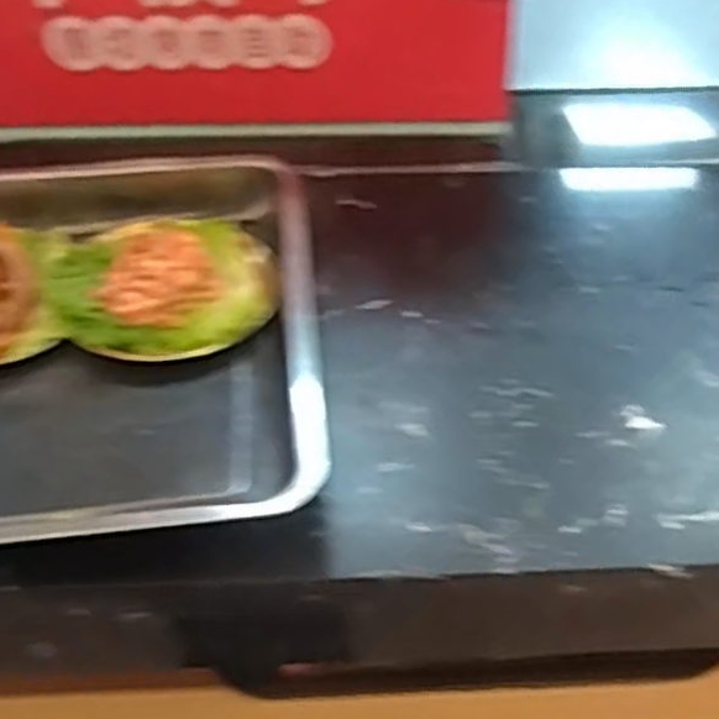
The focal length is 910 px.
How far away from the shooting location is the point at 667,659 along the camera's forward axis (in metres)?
0.819

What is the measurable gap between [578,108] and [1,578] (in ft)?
2.429

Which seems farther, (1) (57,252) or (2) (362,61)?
(2) (362,61)

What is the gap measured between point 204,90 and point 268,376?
382 mm

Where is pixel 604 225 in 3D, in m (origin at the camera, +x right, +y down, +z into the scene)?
(0.223, -0.120, 0.827)

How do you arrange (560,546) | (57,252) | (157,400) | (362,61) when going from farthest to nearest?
(362,61)
(57,252)
(157,400)
(560,546)

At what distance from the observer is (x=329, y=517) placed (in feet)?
1.945

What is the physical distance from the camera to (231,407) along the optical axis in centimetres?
67.0

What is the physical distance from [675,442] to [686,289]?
17.3 centimetres

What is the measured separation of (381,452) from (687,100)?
64.7 centimetres

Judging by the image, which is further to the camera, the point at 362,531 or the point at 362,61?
the point at 362,61

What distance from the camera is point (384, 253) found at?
805mm

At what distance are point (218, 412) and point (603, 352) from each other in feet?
0.963

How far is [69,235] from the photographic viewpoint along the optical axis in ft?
2.622

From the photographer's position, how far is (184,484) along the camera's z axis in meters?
0.620

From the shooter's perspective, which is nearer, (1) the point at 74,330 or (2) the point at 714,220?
(1) the point at 74,330

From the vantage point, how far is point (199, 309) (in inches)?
28.55

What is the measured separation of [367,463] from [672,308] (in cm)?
29.4

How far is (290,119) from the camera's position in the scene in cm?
95.5

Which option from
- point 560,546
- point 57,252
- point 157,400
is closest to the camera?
point 560,546

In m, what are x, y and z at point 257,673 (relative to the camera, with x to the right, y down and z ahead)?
(-0.070, 0.216, 0.615)

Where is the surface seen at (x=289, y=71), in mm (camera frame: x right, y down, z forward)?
(-64, -272, 911)

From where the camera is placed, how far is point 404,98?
3.040 feet
